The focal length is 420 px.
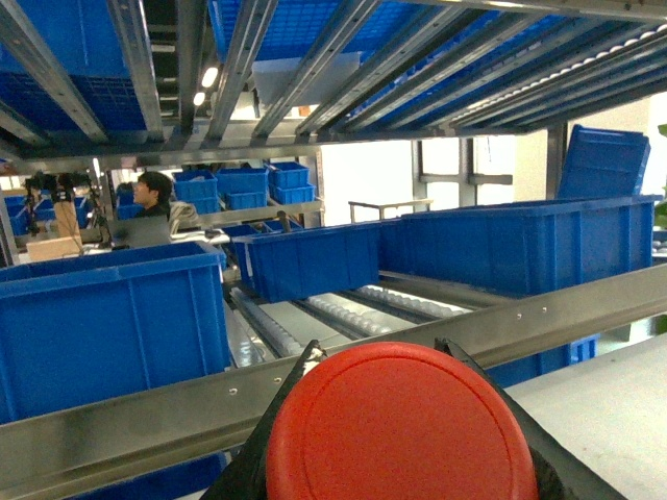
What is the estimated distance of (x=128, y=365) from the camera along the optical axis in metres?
0.483

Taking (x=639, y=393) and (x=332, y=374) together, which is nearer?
(x=332, y=374)

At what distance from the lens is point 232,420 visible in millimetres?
521

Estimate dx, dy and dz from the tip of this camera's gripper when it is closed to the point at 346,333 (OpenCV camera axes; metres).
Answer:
(-0.002, 0.127, 0.724)

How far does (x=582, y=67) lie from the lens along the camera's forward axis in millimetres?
1053

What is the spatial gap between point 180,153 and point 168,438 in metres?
0.958

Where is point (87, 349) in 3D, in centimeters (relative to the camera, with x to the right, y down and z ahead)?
(-28.3, 10.3, 46.5)

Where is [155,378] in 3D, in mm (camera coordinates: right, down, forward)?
(-221, 144, 497)

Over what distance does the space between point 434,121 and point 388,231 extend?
51.9 centimetres

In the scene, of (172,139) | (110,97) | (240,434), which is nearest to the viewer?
(240,434)

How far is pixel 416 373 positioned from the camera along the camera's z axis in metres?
0.066

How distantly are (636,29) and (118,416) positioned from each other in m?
1.113

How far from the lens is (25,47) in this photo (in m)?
0.507

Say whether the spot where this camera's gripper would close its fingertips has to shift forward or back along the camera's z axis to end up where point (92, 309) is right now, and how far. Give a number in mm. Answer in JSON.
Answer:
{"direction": "forward", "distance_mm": 362}

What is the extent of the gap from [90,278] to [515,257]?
683 mm

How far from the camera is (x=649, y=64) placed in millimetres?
1052

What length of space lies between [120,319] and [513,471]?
1.631 feet

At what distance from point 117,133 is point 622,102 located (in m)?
1.494

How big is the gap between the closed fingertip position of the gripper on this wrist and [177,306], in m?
0.447

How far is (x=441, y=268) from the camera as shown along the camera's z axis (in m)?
1.011

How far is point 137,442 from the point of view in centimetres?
48.0

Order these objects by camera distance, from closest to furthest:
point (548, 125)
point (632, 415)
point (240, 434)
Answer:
point (240, 434)
point (632, 415)
point (548, 125)

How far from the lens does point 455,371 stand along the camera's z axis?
7.2cm

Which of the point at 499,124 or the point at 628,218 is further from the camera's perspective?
the point at 499,124

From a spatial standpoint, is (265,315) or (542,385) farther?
(265,315)

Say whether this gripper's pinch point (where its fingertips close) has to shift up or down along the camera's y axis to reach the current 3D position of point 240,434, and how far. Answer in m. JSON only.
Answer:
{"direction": "down", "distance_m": 0.201}

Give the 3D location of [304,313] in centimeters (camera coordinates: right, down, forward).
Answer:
(-9.2, 13.5, 102.1)
